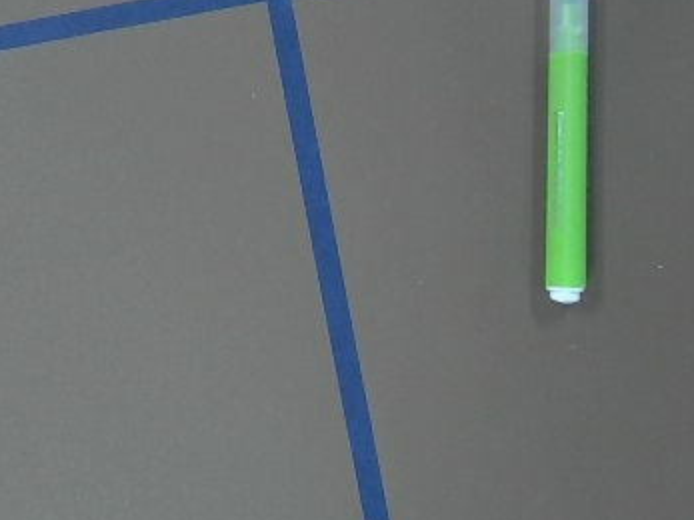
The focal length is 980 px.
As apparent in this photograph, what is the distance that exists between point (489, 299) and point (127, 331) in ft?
0.47

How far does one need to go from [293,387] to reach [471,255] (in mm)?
86

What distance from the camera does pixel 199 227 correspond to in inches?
15.15

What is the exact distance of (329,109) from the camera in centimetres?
38.2

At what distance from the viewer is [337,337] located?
0.38m

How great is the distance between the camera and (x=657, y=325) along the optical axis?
0.37 metres

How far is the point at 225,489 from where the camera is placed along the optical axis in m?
0.38

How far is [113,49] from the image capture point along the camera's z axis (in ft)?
1.27

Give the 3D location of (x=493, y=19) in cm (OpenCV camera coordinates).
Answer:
(5.8, -9.6, 37.9)

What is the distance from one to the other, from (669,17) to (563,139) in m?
0.07

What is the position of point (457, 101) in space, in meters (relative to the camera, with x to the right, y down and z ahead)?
(0.043, -0.063, 0.379)

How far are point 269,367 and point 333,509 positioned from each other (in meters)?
0.06

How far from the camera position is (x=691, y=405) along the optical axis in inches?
14.69

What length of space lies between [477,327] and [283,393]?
0.08 metres

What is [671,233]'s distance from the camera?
1.227ft

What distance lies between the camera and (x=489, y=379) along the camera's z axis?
0.38 m

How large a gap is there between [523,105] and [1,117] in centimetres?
20.6

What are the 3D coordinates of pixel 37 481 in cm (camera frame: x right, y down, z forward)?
(-12.0, 8.6, 38.7)
